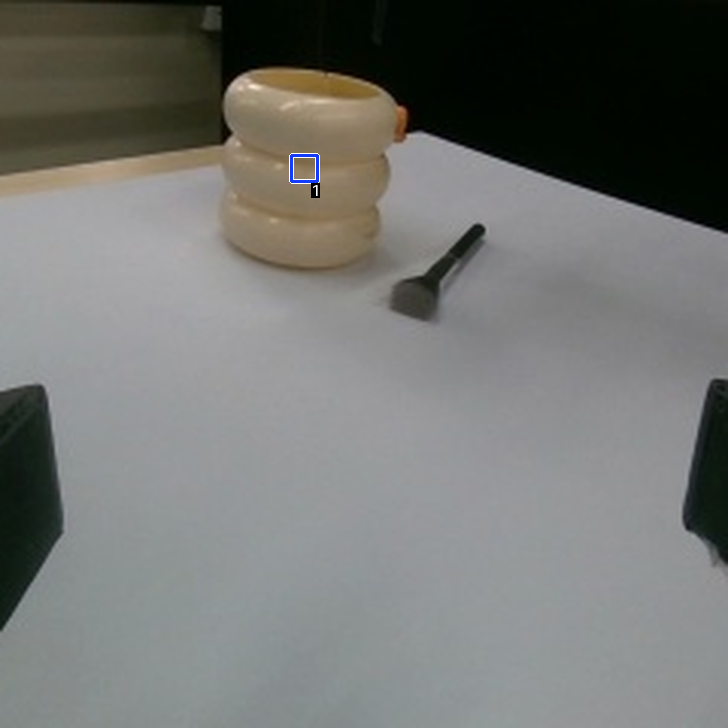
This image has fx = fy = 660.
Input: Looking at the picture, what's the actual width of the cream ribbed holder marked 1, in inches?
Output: 3.8
